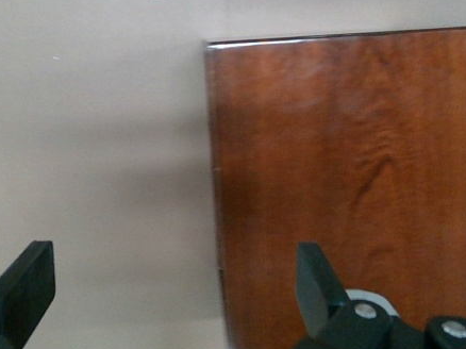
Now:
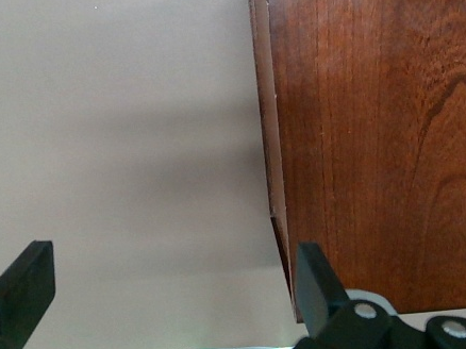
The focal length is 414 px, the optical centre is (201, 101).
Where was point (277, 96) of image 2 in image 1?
[219, 169]
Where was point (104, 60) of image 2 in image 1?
[61, 109]
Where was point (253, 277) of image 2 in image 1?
[199, 328]
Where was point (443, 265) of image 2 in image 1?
hidden
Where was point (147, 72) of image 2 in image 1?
[103, 123]
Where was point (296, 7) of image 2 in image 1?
[239, 88]
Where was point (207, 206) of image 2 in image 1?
[157, 257]
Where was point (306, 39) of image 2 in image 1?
[248, 118]
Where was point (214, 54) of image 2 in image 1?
[169, 109]
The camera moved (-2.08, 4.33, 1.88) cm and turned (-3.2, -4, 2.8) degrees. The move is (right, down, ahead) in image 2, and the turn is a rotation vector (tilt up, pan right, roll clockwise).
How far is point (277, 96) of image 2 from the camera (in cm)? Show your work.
Same point in image 1: (219, 169)
Lens distortion: small
Without the rotation = (219, 169) rotated by (3.2, 4, -2.8) degrees = (251, 144)
Parallax in y = 144 - 96 = 48 px
Pixels from centre = 144 - 101 = 43 px
Depth = (focal length · move down - pixels from centre · move ahead) / parallax = (414 · 4.33 - 43 · 1.88) / 48 = (1792.62 - 80.84) / 48 = 1711.78 / 48 = 35.7 cm
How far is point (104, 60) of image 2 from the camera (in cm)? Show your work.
Same point in image 1: (61, 109)
Lens distortion: small
Without the rotation = (61, 109) rotated by (3.2, 4, -2.8) degrees = (92, 92)
Parallax in y = 92 - 60 = 32 px
Pixels from centre = 92 - 101 = -9 px
Depth = (focal length · move down - pixels from centre · move ahead) / parallax = (414 · 4.33 - (-9) · 1.88) / 32 = (1792.62 - (-16.92)) / 32 = 1809.54 / 32 = 56.5 cm
